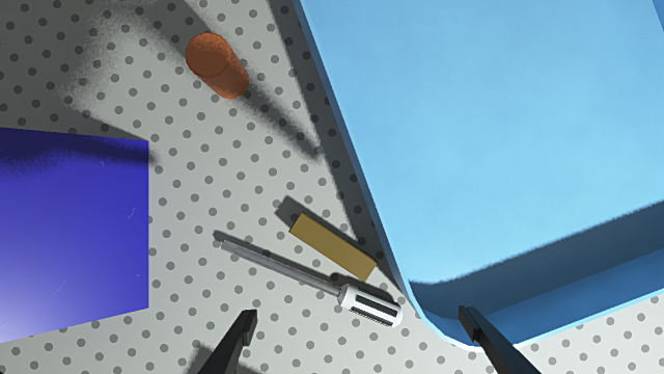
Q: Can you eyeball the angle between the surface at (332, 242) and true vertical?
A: Roughly 89 deg
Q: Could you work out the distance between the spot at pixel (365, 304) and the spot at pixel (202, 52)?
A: Roughly 17.8 cm
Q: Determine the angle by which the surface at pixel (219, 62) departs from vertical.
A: Roughly 89 deg
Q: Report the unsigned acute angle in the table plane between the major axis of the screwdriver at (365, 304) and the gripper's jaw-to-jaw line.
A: Roughly 24 deg
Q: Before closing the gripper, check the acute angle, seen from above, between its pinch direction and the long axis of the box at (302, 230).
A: Roughly 34 deg
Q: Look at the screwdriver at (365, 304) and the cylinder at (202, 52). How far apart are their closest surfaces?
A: Roughly 9.4 cm
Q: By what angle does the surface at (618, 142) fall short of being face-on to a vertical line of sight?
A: Roughly 0 deg
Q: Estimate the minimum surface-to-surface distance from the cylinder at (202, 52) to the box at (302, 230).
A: Roughly 8.8 cm
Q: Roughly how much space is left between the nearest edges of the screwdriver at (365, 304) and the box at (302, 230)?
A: Roughly 0.5 cm
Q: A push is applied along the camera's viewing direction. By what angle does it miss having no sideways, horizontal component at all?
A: Roughly 1 deg
